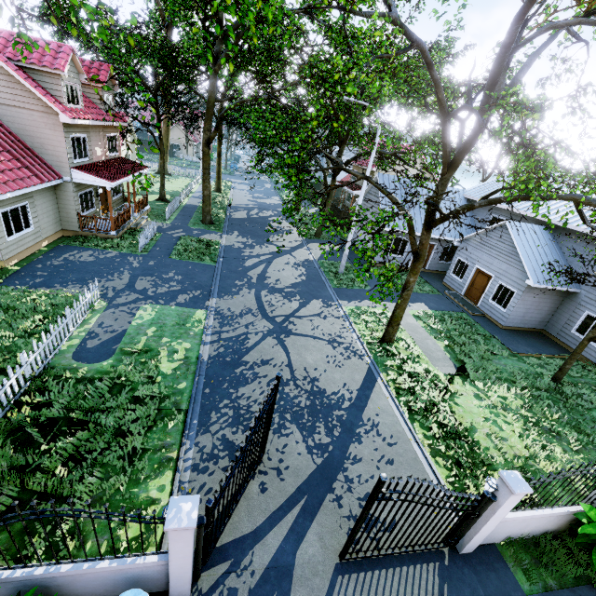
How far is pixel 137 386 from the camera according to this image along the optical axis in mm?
9367

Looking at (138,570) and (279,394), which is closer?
(138,570)

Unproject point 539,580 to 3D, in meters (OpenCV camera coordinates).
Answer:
(5.48, 6.41, 6.76)

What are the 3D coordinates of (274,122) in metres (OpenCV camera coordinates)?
(-0.92, -6.78, 11.51)

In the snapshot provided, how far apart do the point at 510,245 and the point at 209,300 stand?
17.3 m

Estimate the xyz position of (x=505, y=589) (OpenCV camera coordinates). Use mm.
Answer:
(4479, 6311, 6441)

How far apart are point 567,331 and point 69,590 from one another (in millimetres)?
22526

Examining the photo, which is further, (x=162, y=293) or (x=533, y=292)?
(x=533, y=292)

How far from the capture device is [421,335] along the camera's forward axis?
603 inches

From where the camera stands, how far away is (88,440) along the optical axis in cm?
765

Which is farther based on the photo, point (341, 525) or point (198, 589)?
point (341, 525)

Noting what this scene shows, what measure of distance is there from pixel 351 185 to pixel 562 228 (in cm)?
2586

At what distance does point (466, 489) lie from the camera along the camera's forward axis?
8391 millimetres

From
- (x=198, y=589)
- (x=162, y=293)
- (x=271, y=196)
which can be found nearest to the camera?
(x=198, y=589)

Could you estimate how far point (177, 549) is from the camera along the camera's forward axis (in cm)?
458

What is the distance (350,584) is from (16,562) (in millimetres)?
6317

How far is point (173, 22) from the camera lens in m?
14.6

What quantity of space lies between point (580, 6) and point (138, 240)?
2082cm

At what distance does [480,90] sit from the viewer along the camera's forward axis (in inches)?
391

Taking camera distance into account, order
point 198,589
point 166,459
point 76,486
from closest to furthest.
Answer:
point 198,589 → point 76,486 → point 166,459

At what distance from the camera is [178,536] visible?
4406 mm

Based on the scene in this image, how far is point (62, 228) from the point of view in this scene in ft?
57.6

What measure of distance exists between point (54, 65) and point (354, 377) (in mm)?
20188
